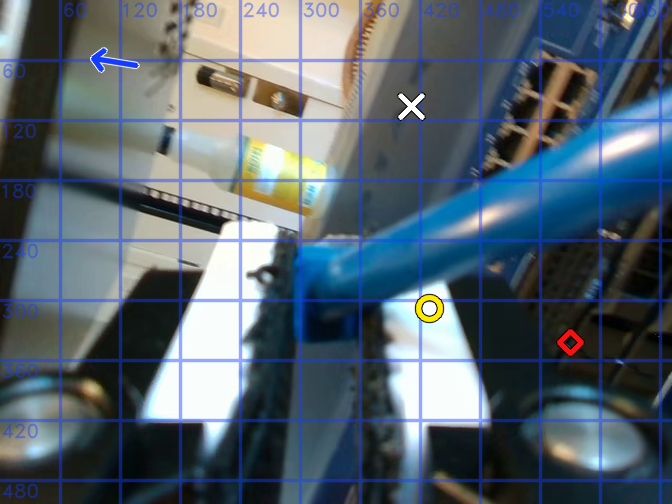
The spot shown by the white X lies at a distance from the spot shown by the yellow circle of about 0.300 m.
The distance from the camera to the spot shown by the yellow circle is 0.086 m.
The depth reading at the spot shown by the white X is 0.371 m.
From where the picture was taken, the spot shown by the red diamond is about 0.295 m away.
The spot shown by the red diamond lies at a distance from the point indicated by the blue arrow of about 0.241 m.
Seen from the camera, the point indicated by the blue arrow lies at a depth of 0.263 m.
